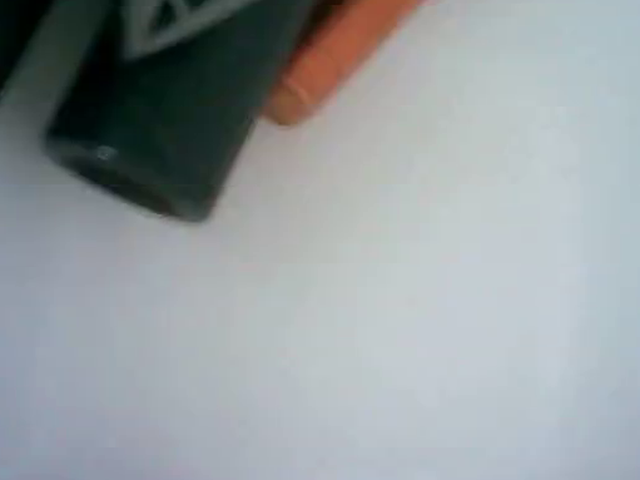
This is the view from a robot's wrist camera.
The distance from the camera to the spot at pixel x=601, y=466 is 5.0 inches.
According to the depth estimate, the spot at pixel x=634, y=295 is 4.8 inches from the camera.
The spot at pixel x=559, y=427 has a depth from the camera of 5.1 inches.
